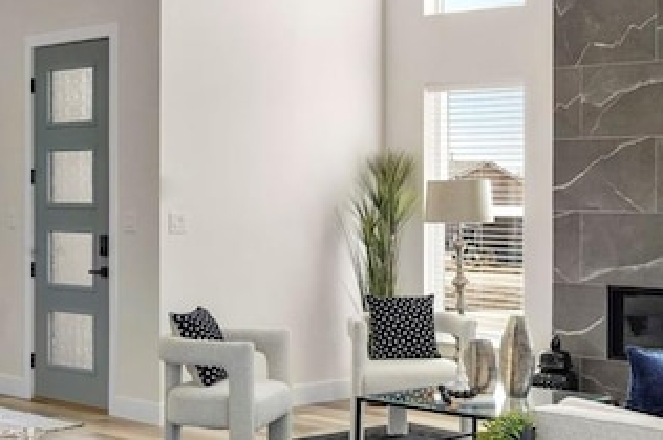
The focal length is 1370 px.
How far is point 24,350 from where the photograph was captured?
8782mm

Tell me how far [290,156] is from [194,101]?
2.65ft

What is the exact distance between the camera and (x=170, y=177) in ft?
25.0

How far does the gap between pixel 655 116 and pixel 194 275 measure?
2690mm

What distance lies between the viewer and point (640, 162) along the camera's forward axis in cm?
722

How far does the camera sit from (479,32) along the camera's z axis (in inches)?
320

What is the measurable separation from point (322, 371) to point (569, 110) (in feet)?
7.58

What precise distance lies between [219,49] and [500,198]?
1894 millimetres

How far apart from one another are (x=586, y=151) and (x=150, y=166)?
7.97 feet

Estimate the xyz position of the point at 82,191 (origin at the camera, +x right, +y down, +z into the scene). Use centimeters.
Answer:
(-152, -17, 837)

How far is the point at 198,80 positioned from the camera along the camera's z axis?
25.3ft

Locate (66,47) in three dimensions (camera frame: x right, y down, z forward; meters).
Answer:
(-1.62, -1.06, 8.35)

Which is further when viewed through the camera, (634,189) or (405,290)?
(405,290)

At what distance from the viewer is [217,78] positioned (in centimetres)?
783

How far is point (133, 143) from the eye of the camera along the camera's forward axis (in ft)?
25.7

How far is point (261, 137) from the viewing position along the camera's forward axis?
808 centimetres

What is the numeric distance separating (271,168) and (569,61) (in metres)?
1.87

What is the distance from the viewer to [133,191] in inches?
309

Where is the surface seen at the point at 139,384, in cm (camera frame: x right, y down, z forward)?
(-109, 94, 783)

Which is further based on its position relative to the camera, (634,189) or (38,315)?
(38,315)
